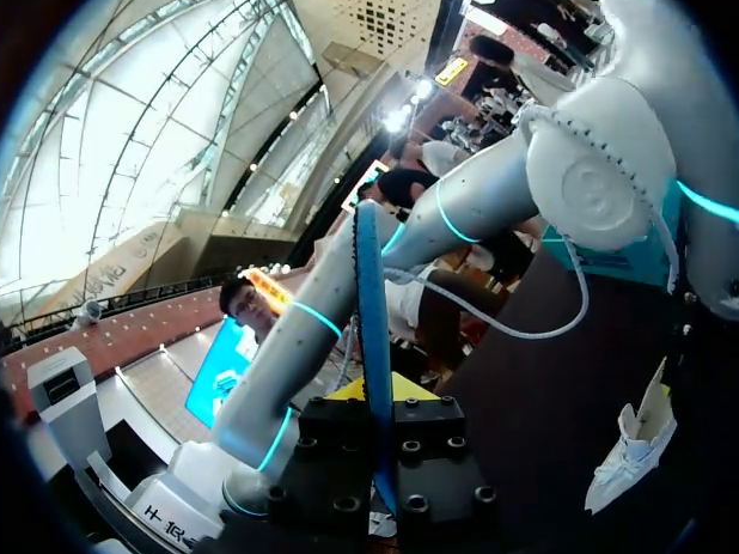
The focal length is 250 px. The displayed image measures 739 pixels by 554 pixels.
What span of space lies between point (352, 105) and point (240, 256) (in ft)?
15.685

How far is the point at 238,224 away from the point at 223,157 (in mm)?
1813

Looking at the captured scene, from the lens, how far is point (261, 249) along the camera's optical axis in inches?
259.74

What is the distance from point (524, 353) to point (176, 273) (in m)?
5.761

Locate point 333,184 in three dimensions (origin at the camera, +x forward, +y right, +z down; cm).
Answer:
(730.6, -113.6, -281.5)

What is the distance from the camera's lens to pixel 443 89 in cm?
459.3

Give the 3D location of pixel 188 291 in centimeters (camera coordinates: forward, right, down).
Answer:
(421.0, -374.4, 27.5)

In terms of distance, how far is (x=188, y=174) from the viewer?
344.4 centimetres

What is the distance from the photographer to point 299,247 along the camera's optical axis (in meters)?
7.686

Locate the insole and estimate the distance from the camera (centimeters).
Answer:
[372, 323], 8.3 centimeters

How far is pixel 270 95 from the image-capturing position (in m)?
3.916

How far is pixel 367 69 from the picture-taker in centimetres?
466.0

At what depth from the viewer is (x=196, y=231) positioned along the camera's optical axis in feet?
14.165

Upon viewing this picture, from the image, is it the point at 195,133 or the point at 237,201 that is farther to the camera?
the point at 237,201

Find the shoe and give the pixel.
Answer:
[635, 446]

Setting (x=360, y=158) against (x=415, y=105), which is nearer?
(x=415, y=105)

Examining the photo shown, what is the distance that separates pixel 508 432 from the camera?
1.465ft

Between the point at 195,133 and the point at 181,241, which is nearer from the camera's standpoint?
the point at 195,133

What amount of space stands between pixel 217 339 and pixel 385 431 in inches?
66.65
